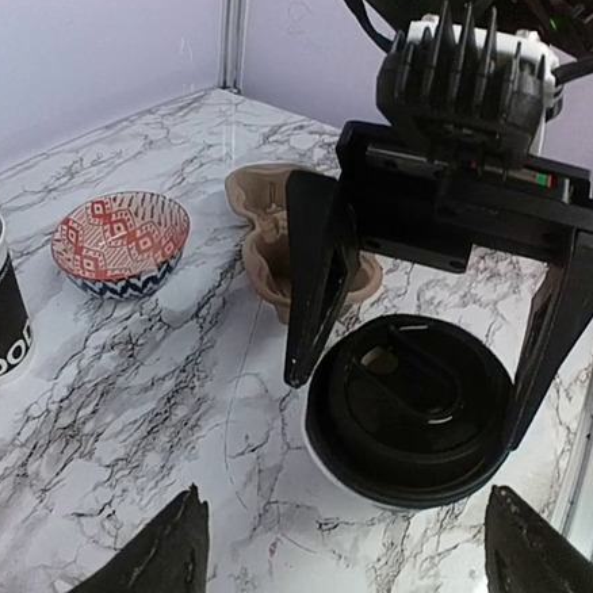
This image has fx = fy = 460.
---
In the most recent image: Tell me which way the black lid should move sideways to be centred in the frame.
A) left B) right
A)
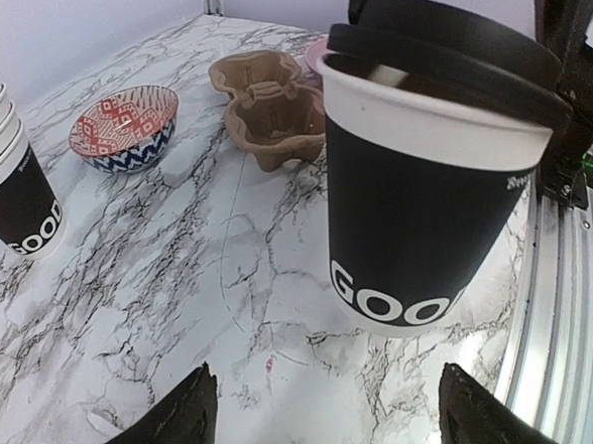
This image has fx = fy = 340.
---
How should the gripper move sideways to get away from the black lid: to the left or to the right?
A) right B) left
B)
